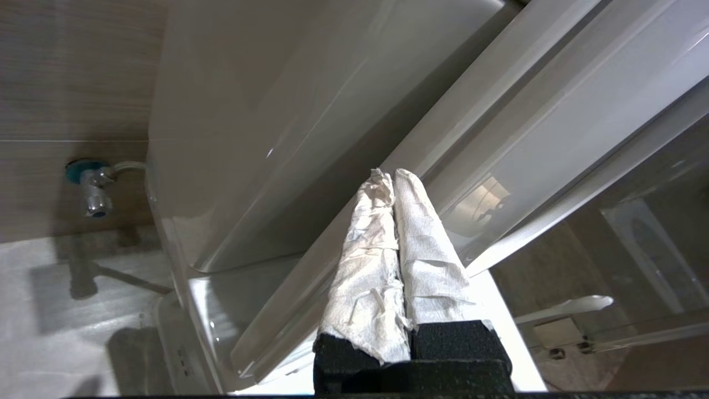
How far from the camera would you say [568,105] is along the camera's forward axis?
128mm

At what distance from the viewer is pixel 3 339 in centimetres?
53.3

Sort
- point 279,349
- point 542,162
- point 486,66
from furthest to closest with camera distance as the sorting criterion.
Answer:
point 279,349
point 542,162
point 486,66

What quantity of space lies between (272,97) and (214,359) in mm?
203

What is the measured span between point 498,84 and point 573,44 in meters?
0.025

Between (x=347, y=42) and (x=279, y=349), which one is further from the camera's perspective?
(x=279, y=349)

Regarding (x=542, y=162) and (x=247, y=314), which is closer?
(x=542, y=162)

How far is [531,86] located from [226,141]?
0.507 ft

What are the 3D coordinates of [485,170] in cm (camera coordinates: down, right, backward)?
(-1.3, 4.6, -13.1)

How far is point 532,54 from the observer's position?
0.117 meters

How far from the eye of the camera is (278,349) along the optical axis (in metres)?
0.220

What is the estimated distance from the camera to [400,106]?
0.508 feet

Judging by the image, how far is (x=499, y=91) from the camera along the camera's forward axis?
12.3cm

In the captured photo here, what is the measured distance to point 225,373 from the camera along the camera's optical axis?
258mm

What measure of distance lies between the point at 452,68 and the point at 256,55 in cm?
9.0

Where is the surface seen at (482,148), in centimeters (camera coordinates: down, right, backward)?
(-2.0, 4.4, -12.7)

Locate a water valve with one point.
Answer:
(91, 185)

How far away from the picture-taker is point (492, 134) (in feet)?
0.414
